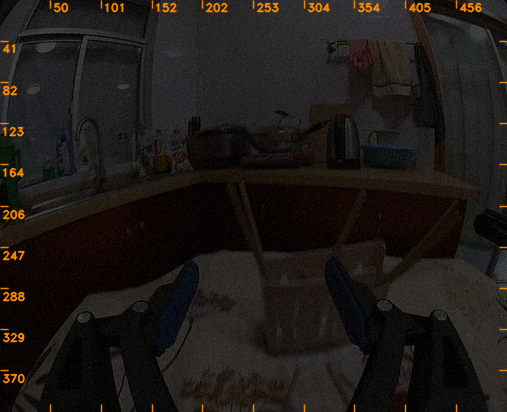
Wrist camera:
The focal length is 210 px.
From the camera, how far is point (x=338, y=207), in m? 0.677 m
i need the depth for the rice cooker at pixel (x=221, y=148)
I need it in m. 1.045 m
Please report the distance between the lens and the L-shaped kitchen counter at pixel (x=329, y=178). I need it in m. 0.663 m
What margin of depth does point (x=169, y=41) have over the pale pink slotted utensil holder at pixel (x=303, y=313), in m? 0.986 m
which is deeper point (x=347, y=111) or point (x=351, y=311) point (x=347, y=111)
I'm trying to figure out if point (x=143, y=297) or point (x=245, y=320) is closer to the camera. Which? point (x=245, y=320)
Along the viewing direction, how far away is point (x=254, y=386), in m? 0.205 m
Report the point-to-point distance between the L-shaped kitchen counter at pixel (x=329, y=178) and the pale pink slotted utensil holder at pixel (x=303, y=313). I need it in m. 0.524 m
